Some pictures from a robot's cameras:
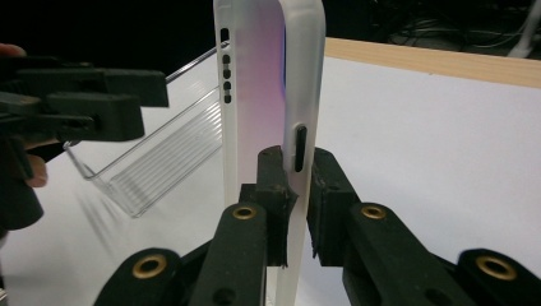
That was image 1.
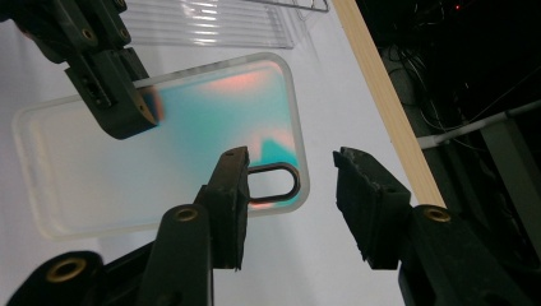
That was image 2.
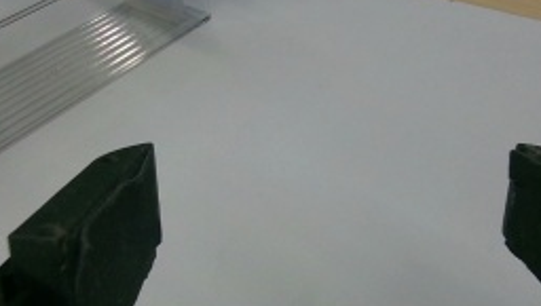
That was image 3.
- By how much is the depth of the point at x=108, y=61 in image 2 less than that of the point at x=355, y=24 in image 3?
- 22.4 cm
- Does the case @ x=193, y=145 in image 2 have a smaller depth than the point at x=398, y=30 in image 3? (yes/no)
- yes
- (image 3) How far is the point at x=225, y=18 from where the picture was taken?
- approximately 38.1 cm
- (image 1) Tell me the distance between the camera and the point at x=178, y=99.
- approximately 46.6 cm
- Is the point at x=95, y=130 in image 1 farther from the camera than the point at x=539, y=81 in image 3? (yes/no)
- no
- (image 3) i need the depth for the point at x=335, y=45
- approximately 33.4 cm
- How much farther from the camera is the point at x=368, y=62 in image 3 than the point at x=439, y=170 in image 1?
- 6.2 cm
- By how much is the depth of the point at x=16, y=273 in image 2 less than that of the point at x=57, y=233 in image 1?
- 13.2 cm
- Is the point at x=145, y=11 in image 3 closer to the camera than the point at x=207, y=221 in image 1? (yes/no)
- no
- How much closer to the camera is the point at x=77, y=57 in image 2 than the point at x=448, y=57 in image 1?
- 27.9 cm
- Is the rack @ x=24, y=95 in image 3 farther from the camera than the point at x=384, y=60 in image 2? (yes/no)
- no
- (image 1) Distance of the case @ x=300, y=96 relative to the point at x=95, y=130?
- approximately 12.1 cm
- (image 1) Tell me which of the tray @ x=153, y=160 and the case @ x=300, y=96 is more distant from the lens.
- the tray
